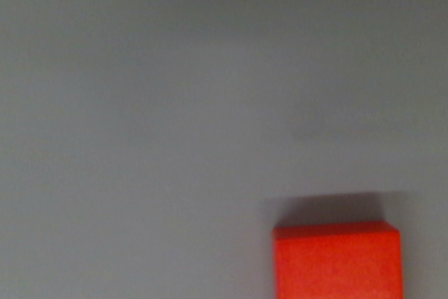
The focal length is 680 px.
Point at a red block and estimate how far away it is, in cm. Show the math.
Position in the image: (339, 271)
Opposite edges: (276, 293), (401, 285)
Apparent size = √((401 - 276)² + (293 - 285)²) = 125 px
Actual size ≈ 4.5 cm
Depth = focal length × actual size / apparent size = 680 × 4.5 / 125 = 24.5 cm
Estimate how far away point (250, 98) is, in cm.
26.1
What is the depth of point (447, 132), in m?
0.263
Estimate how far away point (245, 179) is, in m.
0.263
